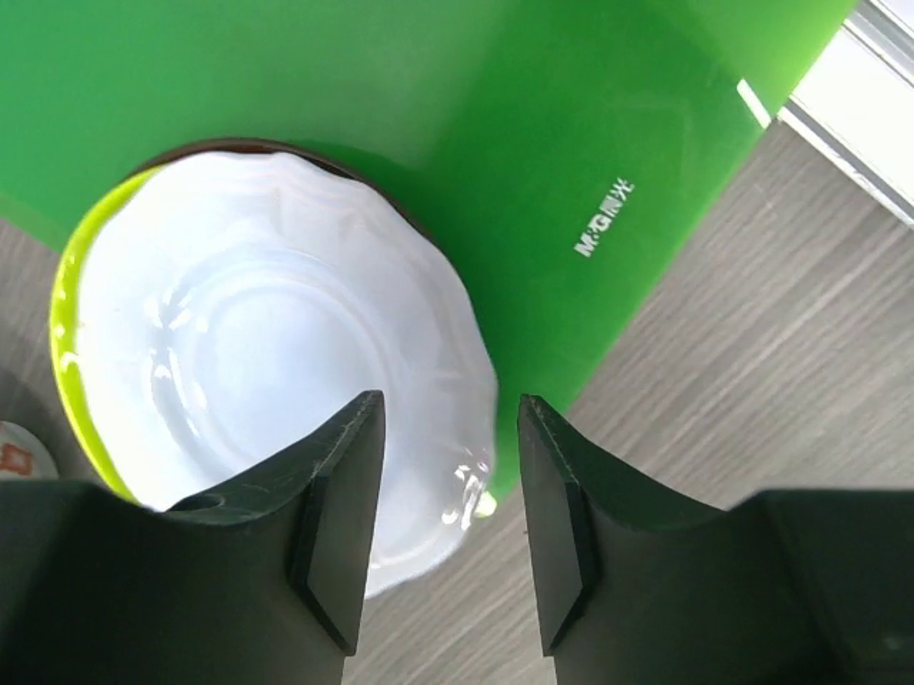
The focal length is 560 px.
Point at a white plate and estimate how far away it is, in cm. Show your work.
Pixel: (259, 291)
Opposite edges: (81, 274), (492, 440)
Span in pixels = sqrt((492 - 81)**2 + (440 - 274)**2) = 443 px
Real span ~ 14.4 cm
Depth = focal length * real span / span in pixels = 560 * 14.4 / 443 = 18.2 cm
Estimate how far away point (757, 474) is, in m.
0.18
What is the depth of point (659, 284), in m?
0.17
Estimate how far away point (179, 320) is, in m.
0.18
